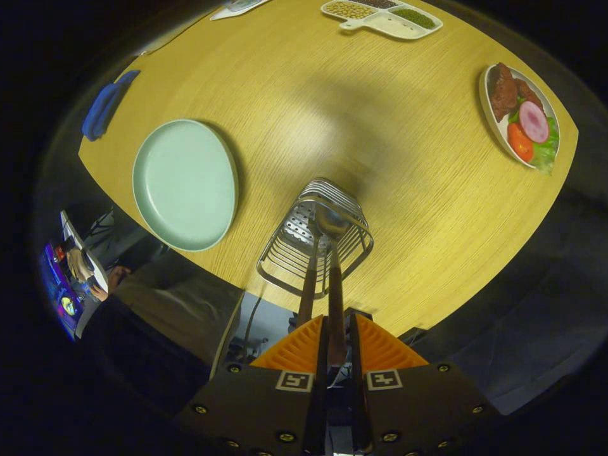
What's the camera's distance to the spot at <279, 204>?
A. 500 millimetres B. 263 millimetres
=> B
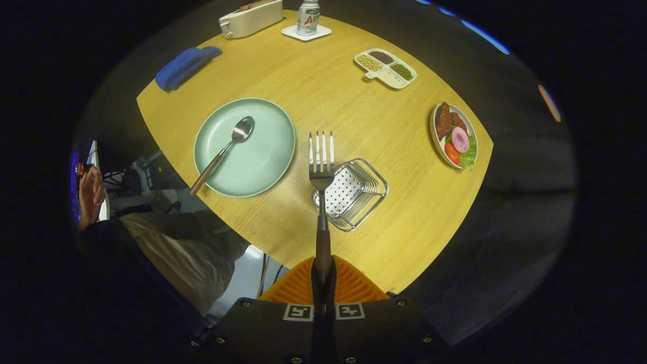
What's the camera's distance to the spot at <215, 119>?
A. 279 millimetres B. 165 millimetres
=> A
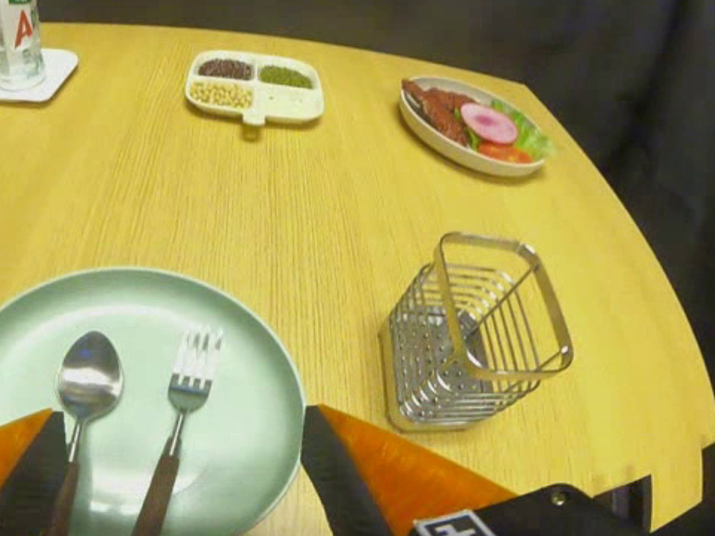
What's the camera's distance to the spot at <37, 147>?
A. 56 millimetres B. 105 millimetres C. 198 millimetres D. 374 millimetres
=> D
